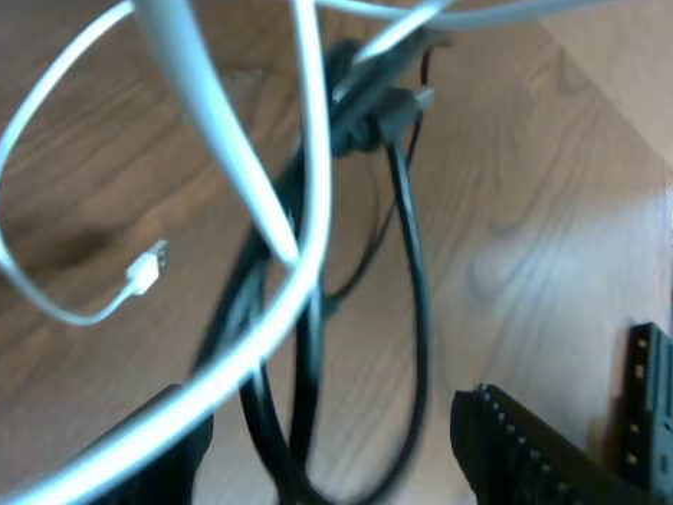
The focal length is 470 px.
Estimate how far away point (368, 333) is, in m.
0.310
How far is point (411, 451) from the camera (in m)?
0.294
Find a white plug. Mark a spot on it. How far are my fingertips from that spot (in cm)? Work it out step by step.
Where the fingertips would meet: at (329, 412), depth ≈ 9.5 cm
White plug: at (144, 272), depth ≈ 24.6 cm
Forward = object depth − fingertip depth = 24.6 − 9.5 = 15.1 cm
Right of the fingertips ≈ -9.9 cm
Down from the fingertips ≈ -2.0 cm
Straight-line distance = √(forward² + right² + down²) = √(15.1² + (-9.9)² + (-2.0)²) = 18.2 cm
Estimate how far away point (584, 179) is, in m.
0.551
